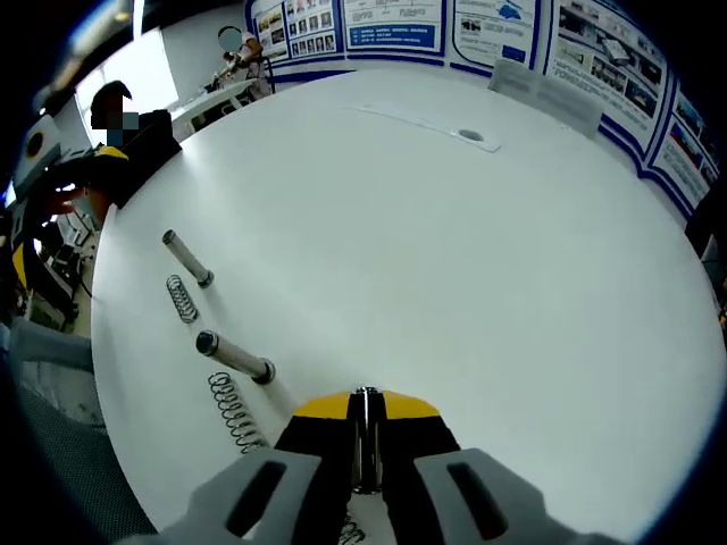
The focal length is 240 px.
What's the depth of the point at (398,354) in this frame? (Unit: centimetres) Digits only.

13.3

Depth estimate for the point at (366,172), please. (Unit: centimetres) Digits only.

23.4

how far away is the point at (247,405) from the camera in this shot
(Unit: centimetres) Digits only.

11.8

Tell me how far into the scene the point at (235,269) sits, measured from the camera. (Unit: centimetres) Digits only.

17.5

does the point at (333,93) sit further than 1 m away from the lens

no

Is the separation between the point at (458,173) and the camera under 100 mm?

no

